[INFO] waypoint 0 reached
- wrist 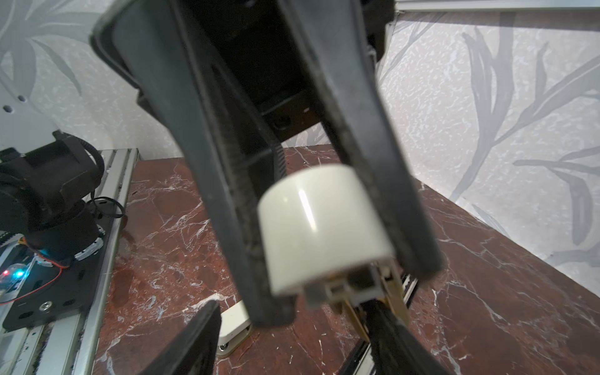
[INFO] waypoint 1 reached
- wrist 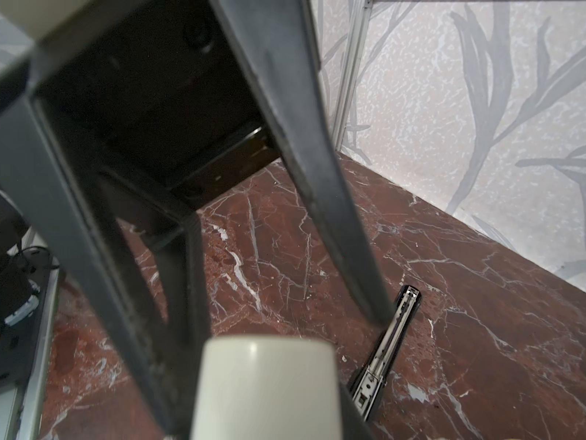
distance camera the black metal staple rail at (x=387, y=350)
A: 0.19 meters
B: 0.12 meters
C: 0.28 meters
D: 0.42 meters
C
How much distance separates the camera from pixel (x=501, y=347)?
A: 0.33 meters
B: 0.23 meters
A
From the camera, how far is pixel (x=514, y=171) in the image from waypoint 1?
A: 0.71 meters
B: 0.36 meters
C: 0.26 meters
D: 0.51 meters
D
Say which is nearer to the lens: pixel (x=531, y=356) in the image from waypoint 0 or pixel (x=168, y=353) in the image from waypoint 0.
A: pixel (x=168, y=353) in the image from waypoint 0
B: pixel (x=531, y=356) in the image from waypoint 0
A
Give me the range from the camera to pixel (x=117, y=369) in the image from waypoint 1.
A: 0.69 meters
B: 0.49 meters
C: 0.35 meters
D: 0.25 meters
D
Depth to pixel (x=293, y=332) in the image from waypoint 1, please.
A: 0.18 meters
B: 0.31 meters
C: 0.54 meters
B
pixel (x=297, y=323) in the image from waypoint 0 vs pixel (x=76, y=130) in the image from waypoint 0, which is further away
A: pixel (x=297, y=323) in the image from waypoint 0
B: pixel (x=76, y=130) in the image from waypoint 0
B
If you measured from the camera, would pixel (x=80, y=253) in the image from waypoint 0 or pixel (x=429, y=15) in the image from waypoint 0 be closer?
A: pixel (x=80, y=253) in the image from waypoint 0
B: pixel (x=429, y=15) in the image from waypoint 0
A
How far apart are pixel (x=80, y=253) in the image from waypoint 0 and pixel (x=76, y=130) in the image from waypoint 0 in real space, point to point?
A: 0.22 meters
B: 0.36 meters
B
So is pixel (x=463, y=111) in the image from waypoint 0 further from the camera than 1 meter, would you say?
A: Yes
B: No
B
